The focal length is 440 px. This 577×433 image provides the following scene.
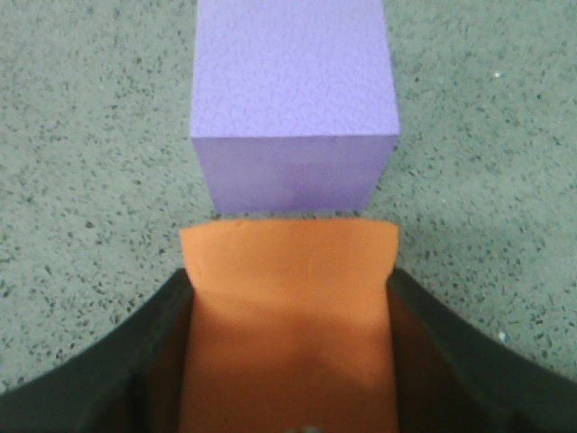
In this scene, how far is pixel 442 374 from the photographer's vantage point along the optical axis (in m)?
0.079

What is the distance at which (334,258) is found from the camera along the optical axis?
109 millimetres

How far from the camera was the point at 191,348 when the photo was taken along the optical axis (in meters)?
0.102

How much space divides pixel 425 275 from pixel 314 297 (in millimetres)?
79

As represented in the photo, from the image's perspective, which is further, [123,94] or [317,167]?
[123,94]

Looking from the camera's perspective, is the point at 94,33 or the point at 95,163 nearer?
the point at 95,163

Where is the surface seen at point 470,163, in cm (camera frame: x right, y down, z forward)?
(7.7, -1.4, 18.9)

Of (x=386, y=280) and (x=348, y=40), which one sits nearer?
(x=386, y=280)

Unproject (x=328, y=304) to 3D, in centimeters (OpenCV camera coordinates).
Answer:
(0.9, 2.6, 10.6)

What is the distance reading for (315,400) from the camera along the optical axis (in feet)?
0.325

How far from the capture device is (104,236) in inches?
6.82

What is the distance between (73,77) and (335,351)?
0.174m

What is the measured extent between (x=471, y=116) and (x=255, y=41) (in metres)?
0.110

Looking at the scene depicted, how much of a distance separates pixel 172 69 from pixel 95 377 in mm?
164

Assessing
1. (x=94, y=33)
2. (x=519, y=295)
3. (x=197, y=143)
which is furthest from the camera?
(x=94, y=33)

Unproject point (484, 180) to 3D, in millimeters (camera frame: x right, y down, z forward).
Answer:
(82, -6, 186)

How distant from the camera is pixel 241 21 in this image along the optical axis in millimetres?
141

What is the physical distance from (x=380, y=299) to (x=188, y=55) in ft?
0.505

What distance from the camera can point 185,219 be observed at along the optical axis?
17.7 centimetres

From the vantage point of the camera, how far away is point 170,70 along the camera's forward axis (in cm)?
20.7

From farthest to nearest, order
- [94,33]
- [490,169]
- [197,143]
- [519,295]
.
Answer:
[94,33]
[490,169]
[519,295]
[197,143]

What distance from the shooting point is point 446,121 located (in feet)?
0.647

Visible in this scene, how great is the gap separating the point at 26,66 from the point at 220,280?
0.544ft
